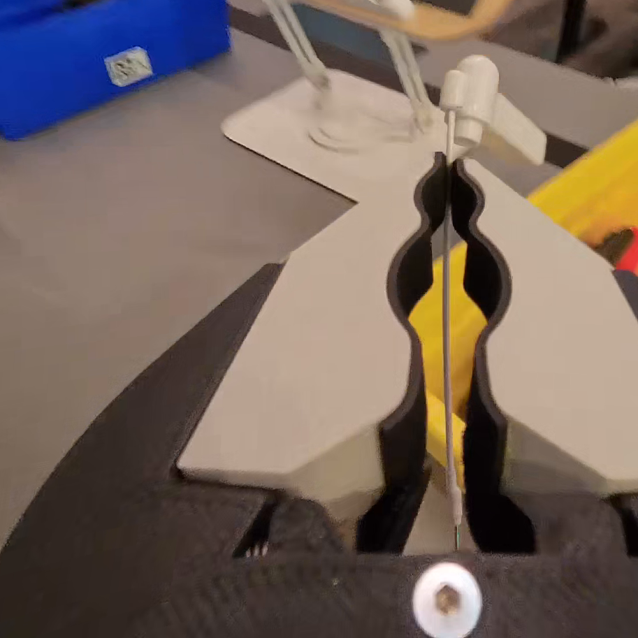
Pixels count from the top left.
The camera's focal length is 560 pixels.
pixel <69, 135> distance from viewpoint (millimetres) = 610
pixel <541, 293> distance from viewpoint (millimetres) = 85
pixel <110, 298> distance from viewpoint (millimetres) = 458
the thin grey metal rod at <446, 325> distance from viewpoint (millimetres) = 199
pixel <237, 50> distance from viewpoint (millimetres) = 708
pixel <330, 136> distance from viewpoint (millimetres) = 544
